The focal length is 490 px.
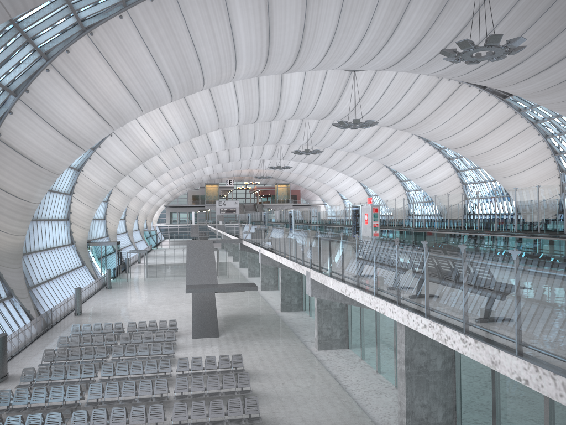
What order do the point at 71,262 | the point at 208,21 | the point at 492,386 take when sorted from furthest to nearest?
1. the point at 71,262
2. the point at 208,21
3. the point at 492,386

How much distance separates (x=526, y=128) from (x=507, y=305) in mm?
49552

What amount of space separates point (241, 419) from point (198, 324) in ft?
43.5

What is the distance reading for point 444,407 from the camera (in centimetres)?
1420

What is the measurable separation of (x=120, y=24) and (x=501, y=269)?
2285 centimetres

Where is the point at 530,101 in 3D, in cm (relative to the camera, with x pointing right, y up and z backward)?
(2245, 1004, -4439)

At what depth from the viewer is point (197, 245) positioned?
30.6m

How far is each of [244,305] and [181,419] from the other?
21457 millimetres

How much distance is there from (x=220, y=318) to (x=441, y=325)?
2617 centimetres

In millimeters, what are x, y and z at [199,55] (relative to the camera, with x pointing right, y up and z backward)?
(-4616, 8669, -27021)

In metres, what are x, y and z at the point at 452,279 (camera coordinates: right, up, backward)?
(2.11, -0.83, -6.08)

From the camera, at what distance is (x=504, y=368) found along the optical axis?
5.11 metres

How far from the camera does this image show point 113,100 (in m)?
27.0

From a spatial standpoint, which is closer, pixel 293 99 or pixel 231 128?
pixel 293 99

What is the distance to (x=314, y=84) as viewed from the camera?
44515 mm

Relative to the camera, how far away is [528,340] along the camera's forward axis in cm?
472

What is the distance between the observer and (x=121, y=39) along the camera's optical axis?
24006mm

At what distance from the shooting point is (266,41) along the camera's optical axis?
2795cm

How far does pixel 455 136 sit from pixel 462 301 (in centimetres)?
4978

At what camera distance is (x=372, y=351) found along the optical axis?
68.8 ft

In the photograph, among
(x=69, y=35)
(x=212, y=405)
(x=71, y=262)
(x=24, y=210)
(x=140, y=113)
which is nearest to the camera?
(x=212, y=405)

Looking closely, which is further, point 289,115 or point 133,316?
point 289,115

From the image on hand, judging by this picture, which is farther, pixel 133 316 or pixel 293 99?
pixel 293 99
